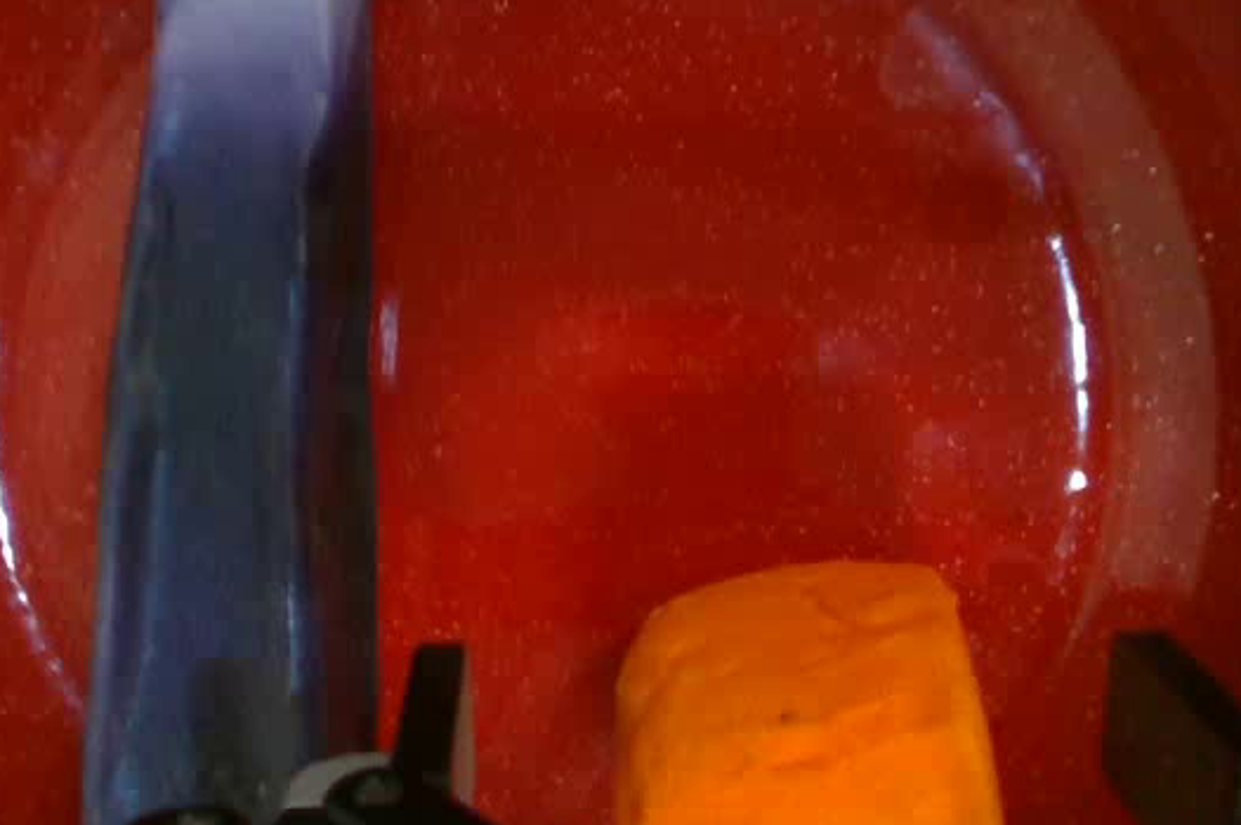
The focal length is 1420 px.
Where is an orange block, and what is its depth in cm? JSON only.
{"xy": [810, 736], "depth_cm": 17.7}
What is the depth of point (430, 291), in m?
0.231
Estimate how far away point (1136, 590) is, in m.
0.224
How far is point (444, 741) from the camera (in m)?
0.142
